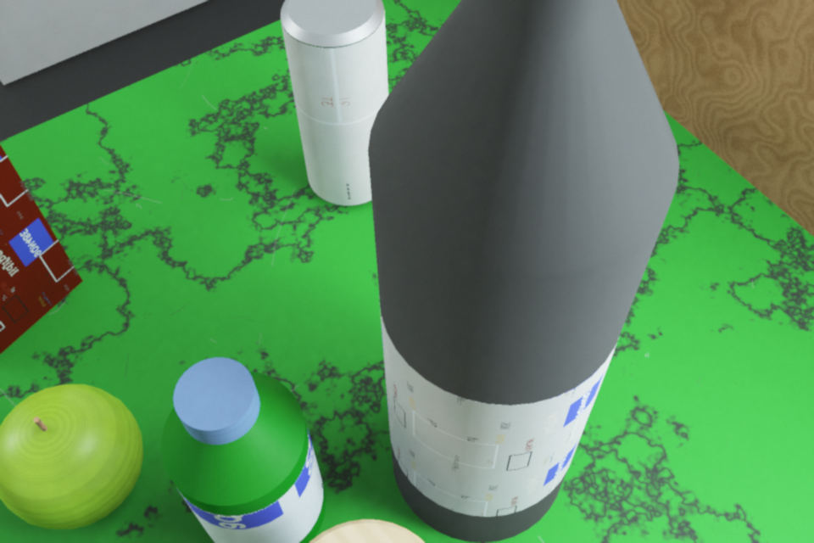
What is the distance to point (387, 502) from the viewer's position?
1.379 ft

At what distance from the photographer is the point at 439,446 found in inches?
12.78

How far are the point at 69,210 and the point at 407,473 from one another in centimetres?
28.7

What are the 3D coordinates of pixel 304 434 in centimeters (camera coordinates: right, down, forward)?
(-4.2, 6.7, 34.6)

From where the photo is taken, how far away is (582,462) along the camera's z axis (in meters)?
0.430

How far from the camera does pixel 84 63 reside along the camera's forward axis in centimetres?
174.1

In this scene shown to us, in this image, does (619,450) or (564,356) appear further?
(619,450)

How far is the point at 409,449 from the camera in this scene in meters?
0.352

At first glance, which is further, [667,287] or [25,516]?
[667,287]

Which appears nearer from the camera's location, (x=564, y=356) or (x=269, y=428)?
(x=564, y=356)

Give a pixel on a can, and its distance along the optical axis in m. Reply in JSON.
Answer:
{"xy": [337, 89], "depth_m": 0.440}

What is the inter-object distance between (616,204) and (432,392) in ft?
0.350

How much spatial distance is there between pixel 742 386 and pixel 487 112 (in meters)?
0.316

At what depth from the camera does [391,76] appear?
1.937ft

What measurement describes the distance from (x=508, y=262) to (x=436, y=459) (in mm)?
146

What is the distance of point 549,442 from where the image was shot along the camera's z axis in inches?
12.49

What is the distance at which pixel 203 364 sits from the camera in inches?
12.64

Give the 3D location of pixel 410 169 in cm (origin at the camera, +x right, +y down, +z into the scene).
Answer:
(0.1, -2.7, 21.9)
